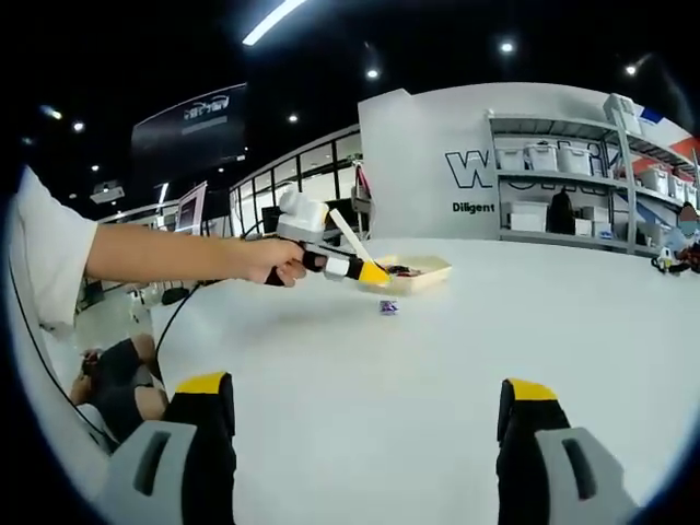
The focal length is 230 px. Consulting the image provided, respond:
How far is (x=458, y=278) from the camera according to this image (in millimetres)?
480

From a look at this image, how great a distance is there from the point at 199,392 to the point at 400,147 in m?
3.034

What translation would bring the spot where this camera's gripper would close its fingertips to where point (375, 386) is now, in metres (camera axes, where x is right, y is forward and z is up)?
(0.001, 0.069, -0.048)

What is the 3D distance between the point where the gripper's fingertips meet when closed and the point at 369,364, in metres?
0.110

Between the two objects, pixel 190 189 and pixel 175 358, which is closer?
pixel 175 358

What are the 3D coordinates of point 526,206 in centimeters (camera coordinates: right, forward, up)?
(153.4, 169.3, 65.3)

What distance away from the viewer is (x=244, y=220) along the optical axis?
16.495 feet

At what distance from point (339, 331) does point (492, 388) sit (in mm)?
207

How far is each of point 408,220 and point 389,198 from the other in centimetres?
37.3

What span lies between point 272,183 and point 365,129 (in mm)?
2785

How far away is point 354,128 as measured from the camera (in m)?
3.390

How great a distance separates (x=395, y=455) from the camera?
0.396 ft

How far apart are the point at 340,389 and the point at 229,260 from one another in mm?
224

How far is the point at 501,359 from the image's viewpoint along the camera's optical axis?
0.201 metres

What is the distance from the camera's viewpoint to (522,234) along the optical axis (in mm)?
1720

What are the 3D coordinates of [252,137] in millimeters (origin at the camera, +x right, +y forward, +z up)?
(-2122, 3463, 2657)

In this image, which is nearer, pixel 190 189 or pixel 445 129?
pixel 190 189

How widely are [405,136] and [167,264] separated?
2.944 meters

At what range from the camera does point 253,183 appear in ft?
15.751

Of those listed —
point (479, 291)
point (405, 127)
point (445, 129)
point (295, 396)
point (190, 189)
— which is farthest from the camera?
point (405, 127)

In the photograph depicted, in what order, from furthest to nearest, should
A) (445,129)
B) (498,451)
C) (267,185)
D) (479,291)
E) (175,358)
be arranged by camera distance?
(267,185) → (445,129) → (479,291) → (175,358) → (498,451)

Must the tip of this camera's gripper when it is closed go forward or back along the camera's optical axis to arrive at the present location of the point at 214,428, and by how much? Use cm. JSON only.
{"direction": "back", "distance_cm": 7.1}

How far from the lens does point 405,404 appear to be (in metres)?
0.170

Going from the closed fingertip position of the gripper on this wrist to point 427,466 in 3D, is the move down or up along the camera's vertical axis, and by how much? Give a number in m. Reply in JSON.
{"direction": "down", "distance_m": 0.068}

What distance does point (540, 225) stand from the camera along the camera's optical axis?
1.626m

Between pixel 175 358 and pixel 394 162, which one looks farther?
pixel 394 162

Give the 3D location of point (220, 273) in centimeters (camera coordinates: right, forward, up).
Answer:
(-19.9, 27.9, 0.3)
